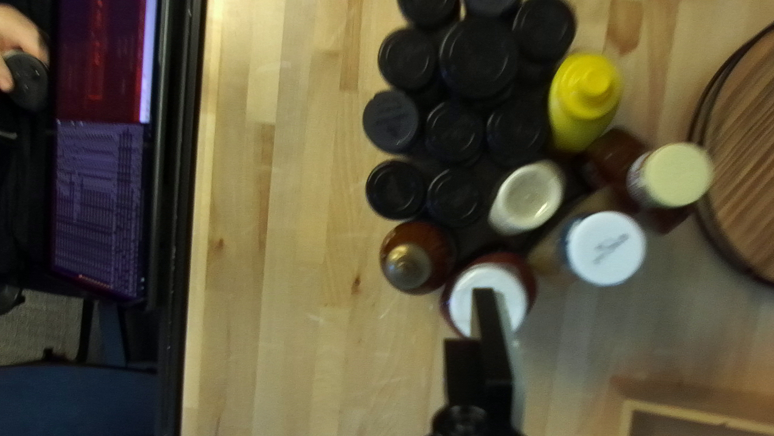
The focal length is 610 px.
With the brown condiment bottle located at 418,248 as the reference, the yellow squeeze bottle located at 584,94 lies to the right in the picture.
For the yellow squeeze bottle located at 584,94 versus the brown condiment bottle located at 418,248 in the camera frame, the vertical direction is up.
